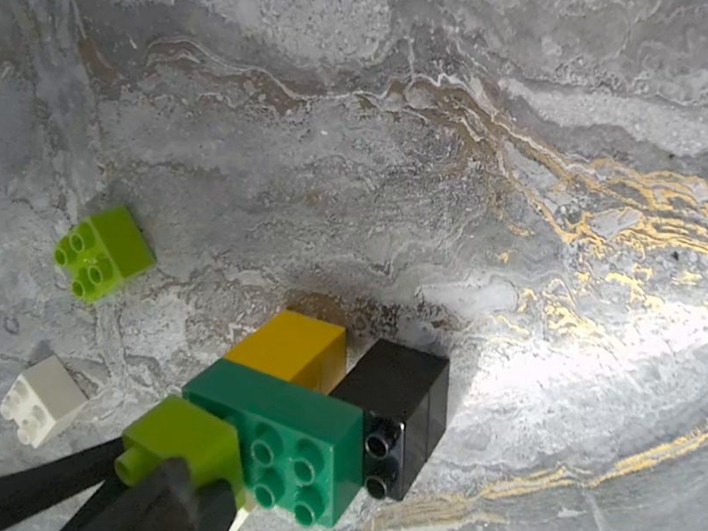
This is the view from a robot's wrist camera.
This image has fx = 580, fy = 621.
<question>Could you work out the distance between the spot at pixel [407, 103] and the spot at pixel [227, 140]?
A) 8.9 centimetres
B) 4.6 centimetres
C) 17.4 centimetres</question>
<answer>A</answer>
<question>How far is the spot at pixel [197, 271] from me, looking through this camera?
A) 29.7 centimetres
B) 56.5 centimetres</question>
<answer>A</answer>
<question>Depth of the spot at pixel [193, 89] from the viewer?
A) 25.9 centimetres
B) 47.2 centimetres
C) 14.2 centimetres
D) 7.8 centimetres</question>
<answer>A</answer>
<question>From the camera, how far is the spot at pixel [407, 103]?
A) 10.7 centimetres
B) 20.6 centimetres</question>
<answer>B</answer>
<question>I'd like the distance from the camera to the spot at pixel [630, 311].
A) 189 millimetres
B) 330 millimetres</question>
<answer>A</answer>
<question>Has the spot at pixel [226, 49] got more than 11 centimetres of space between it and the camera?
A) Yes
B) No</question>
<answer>A</answer>
